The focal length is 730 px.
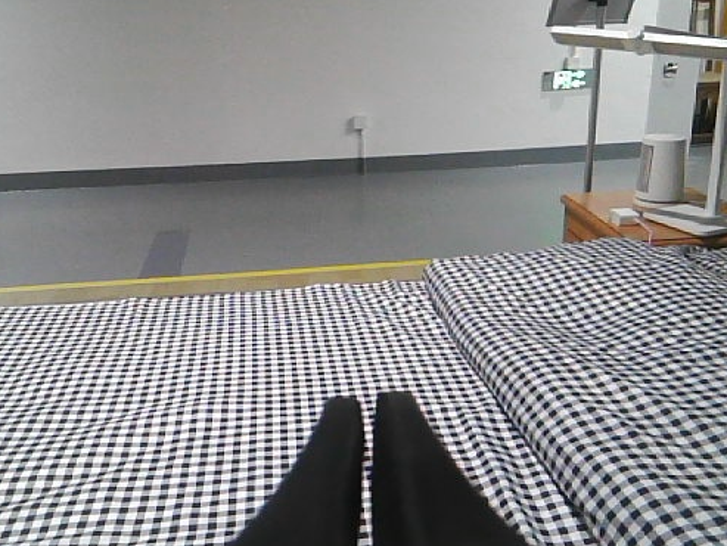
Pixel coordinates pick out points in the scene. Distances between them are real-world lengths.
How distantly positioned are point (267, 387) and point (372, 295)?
39.5 centimetres

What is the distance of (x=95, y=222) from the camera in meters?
3.851

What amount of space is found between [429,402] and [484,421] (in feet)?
0.303

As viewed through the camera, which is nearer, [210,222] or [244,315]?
[244,315]

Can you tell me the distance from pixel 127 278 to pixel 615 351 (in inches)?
95.22

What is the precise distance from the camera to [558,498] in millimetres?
840

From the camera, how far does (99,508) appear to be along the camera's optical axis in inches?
33.36

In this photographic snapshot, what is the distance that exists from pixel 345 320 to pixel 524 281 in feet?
1.088

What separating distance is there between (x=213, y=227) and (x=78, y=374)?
254.2 cm

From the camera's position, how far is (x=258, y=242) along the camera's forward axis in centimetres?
343.4

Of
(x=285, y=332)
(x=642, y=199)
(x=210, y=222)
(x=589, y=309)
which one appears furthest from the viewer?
(x=210, y=222)

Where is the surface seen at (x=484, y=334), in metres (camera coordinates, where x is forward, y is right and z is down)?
(1.149, 0.190, 0.097)

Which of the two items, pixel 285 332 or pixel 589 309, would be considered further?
pixel 285 332

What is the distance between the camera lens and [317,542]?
76 millimetres

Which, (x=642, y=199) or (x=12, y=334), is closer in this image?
(x=12, y=334)

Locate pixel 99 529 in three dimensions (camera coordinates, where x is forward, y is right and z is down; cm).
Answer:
(81.3, -28.9, 28.0)

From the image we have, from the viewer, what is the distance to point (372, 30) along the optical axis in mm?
4420

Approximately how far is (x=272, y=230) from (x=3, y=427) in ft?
8.591

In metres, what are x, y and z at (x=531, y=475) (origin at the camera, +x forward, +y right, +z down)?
(0.885, 0.202, 0.244)

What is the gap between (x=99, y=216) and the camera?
3.940 meters

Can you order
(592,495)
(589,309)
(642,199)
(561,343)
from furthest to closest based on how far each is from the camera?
(642,199) > (589,309) > (561,343) > (592,495)

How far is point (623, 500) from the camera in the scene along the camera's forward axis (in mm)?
740

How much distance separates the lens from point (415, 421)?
0.105 meters
